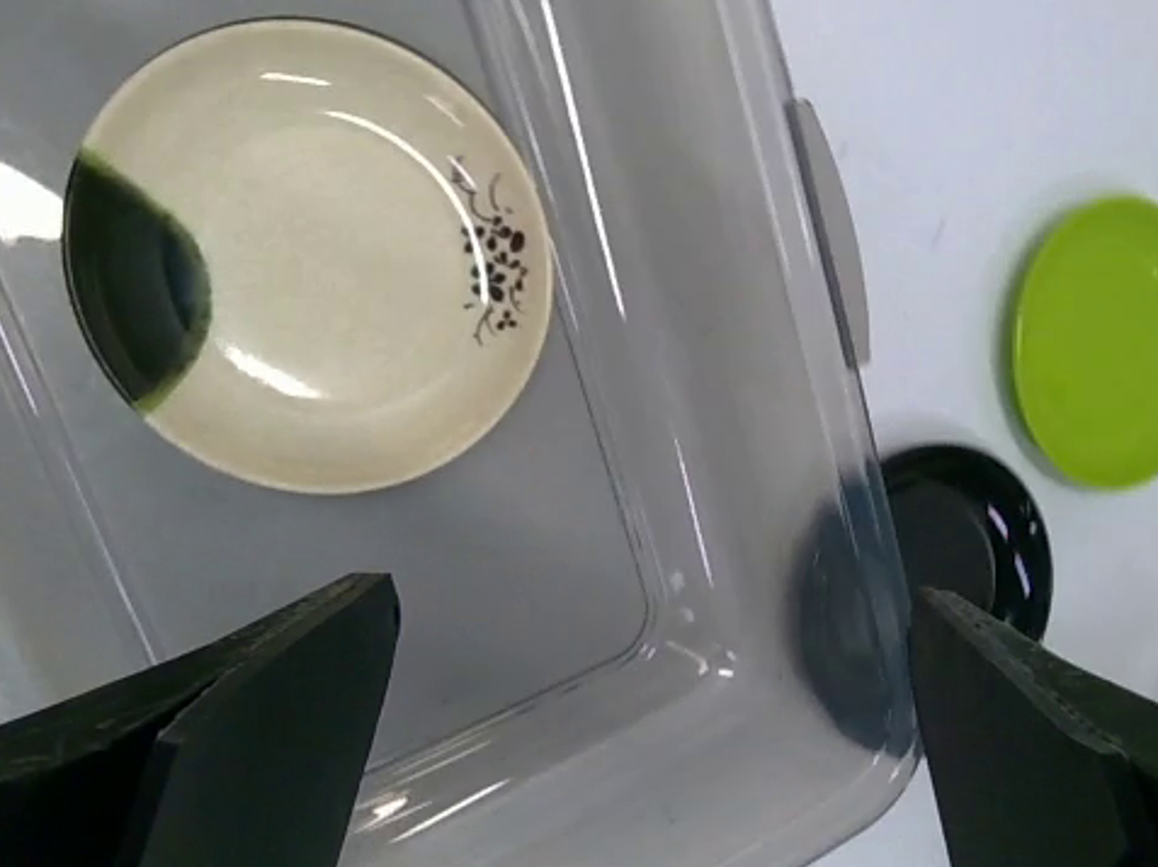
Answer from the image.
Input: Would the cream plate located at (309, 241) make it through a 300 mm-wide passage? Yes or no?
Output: Yes
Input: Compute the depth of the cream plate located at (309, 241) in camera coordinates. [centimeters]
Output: Close to 31.4 cm.
